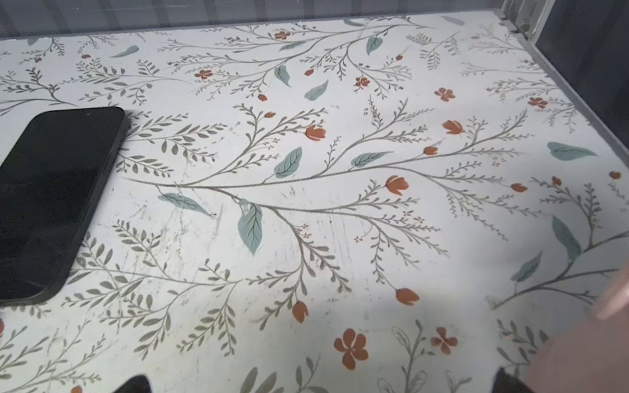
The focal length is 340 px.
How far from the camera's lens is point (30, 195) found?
8.78 inches

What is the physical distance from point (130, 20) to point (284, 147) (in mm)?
289

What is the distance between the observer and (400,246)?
0.656ft

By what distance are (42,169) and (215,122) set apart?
116mm

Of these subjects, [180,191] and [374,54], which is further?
[374,54]

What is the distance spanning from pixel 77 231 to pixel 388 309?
18.3 centimetres

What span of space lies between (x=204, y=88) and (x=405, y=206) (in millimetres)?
198

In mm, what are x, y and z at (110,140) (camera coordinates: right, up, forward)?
(-144, 37, 250)

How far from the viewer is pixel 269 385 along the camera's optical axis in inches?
6.22

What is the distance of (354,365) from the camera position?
6.36 inches

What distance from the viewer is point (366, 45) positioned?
339 mm

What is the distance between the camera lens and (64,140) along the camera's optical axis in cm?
25.2

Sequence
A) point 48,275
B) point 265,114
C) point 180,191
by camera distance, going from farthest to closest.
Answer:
point 265,114, point 180,191, point 48,275

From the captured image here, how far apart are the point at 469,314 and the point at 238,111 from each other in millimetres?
216

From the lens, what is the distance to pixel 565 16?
35.8 centimetres

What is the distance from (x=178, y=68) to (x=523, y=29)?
383 mm

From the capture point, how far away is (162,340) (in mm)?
173

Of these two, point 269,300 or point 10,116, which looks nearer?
point 269,300

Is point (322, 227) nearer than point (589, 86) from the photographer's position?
Yes

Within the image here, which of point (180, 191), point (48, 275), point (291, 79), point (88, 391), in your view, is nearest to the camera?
point (88, 391)

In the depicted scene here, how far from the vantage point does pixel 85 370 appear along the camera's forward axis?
6.52 inches

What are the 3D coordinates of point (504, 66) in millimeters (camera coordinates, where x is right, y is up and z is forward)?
(175, 112, 311)

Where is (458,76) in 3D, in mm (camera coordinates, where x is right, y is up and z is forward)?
(129, 100, 302)
